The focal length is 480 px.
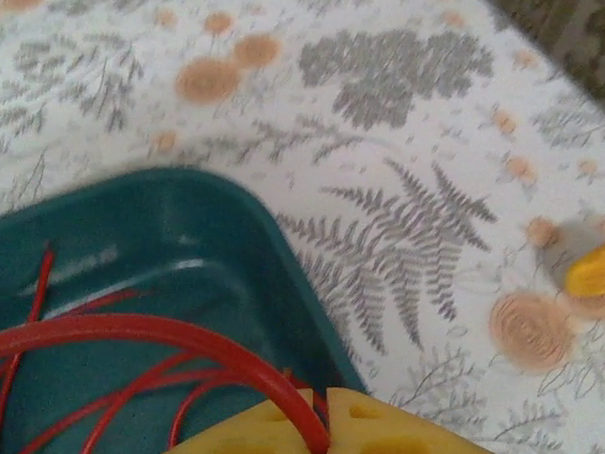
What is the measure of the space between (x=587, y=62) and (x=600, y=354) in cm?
24.3

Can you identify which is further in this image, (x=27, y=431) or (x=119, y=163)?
(x=119, y=163)

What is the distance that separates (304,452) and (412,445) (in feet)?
0.05

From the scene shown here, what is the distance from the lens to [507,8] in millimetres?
412

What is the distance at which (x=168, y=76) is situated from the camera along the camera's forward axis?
312 mm

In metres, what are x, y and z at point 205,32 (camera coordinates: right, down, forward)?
(-0.066, -0.133, 0.332)

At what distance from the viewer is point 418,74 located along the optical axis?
12.42 inches

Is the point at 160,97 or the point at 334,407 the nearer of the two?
the point at 334,407

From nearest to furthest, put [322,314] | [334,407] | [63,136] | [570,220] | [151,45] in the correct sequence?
1. [334,407]
2. [322,314]
3. [570,220]
4. [63,136]
5. [151,45]

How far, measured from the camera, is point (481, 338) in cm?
23.1

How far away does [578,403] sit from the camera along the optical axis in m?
0.21

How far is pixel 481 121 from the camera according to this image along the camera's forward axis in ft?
0.97

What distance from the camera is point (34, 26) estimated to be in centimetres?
33.3

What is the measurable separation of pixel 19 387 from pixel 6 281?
50 millimetres

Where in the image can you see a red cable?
(99, 330)

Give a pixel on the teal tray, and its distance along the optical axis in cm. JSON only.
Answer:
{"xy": [229, 228], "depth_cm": 21.2}

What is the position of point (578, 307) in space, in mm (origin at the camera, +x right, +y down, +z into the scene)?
(139, 40, 238)

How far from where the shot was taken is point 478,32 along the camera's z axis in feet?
1.10

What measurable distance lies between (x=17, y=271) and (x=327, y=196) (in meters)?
0.15
